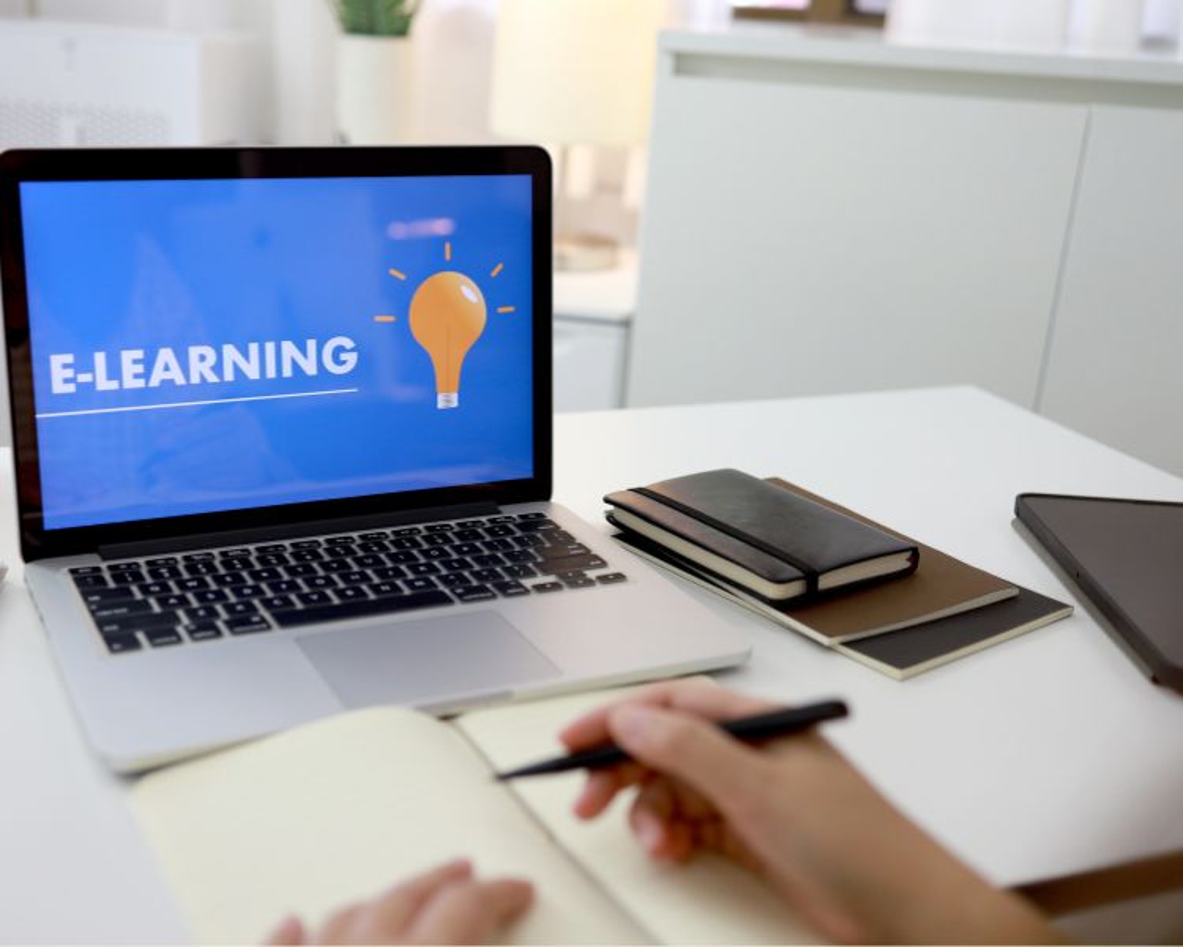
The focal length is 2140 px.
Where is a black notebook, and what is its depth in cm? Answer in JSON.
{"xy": [759, 534], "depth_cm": 109.2}
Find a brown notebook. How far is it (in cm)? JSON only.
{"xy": [865, 602], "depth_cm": 107.0}
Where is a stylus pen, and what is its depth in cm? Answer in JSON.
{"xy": [727, 726], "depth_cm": 84.7}
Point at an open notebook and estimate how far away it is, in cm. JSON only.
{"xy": [421, 819], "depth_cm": 85.7}
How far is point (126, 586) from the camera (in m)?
1.006
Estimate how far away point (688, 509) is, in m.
1.126
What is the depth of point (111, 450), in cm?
103.4
